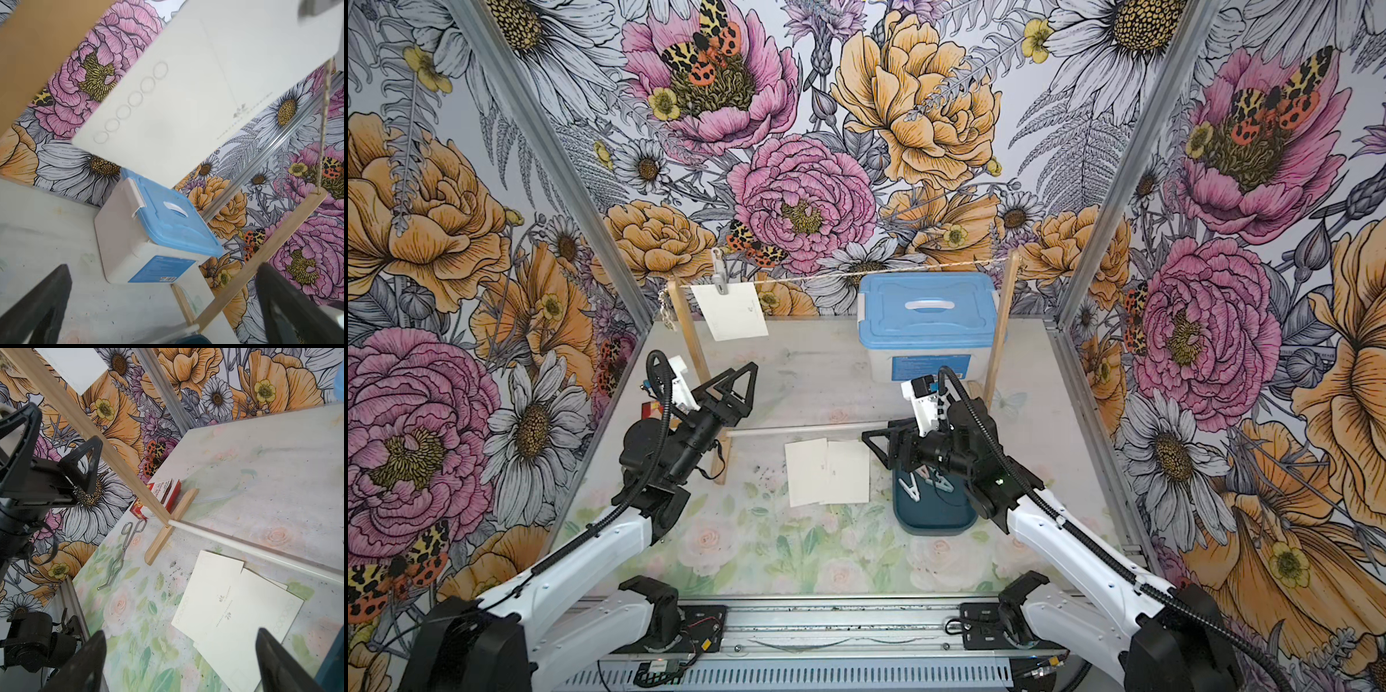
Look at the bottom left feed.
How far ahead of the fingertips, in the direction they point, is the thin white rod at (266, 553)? Approx. 18.8cm.
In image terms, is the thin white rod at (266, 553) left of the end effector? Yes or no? no
